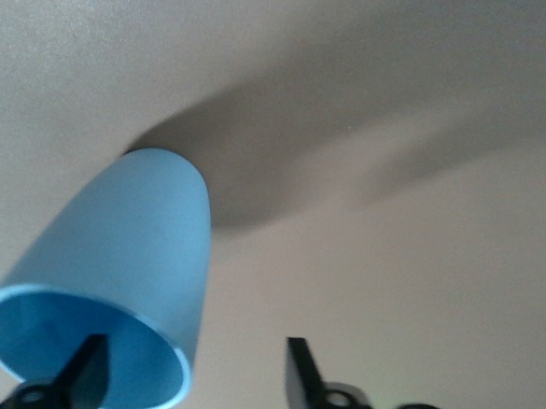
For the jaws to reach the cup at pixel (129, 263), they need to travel 0.8 inches left, 1.9 inches up and 1.0 inches back.
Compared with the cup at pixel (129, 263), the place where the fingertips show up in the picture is lower.
